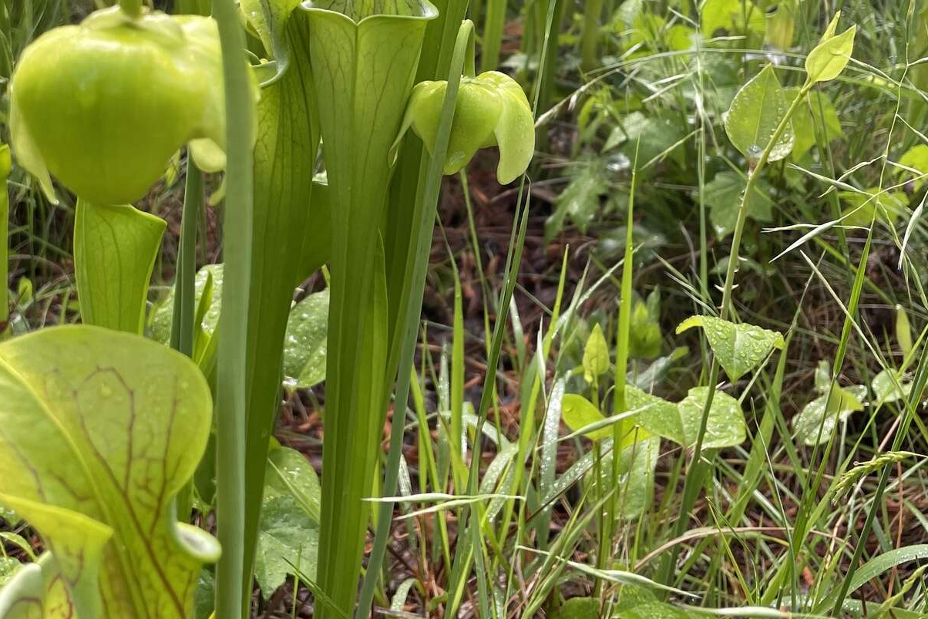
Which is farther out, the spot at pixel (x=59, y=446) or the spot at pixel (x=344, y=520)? The spot at pixel (x=344, y=520).
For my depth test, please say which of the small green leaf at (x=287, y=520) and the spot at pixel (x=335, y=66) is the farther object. The small green leaf at (x=287, y=520).
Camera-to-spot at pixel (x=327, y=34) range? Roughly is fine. Approx. 555 mm.
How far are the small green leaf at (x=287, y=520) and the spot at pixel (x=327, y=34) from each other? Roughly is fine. Approx. 322 mm.
